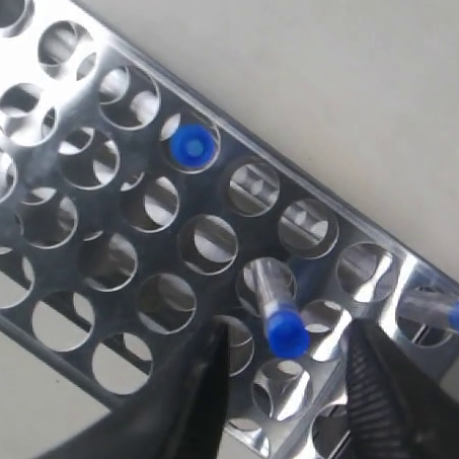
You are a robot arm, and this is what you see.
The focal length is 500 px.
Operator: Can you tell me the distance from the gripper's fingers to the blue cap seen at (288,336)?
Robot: Approximately 2.5 centimeters
